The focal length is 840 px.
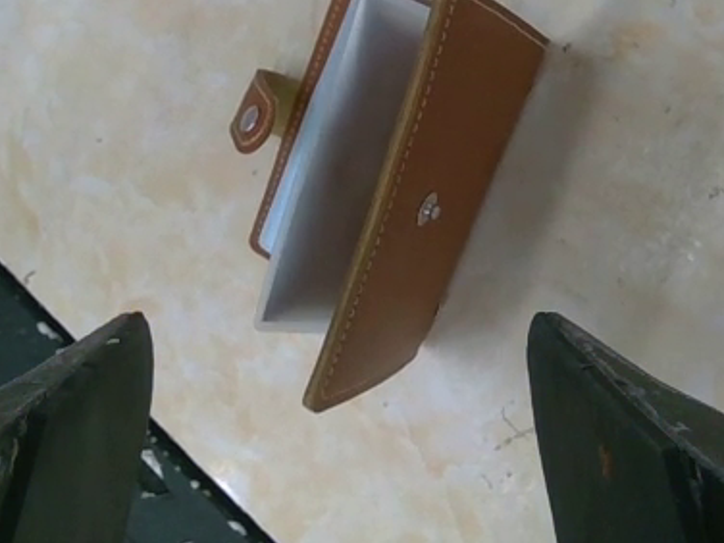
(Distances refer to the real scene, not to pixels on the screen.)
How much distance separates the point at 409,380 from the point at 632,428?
7.18 inches

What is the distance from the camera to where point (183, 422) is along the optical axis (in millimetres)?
328

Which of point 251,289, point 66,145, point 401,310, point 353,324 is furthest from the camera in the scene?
point 66,145

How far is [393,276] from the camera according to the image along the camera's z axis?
0.757 feet

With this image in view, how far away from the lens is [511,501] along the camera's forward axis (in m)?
0.26

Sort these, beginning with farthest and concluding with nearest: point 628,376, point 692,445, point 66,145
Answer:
1. point 66,145
2. point 628,376
3. point 692,445

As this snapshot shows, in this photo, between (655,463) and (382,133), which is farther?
(382,133)

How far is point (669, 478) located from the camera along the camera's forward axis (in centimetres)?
8.6

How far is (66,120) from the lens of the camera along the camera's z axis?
357mm

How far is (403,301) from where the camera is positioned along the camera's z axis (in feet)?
0.80

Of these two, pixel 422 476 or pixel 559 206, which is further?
pixel 422 476

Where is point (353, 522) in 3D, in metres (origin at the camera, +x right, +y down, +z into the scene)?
(-0.003, 0.085, 0.291)

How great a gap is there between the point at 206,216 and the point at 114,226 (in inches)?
1.97

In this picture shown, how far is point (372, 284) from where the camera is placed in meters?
0.22

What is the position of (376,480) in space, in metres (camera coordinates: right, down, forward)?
(0.005, 0.070, 0.286)

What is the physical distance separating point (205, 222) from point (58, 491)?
22.4 centimetres

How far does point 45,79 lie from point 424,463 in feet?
0.77

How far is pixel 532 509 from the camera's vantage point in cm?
25.8

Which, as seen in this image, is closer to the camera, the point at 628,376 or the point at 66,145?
the point at 628,376

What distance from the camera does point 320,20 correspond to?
0.950 feet

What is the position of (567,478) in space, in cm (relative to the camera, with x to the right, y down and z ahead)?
(3.0, 3.0, 12.6)

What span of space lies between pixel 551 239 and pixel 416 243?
4.5 cm

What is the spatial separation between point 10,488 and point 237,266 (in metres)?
0.23
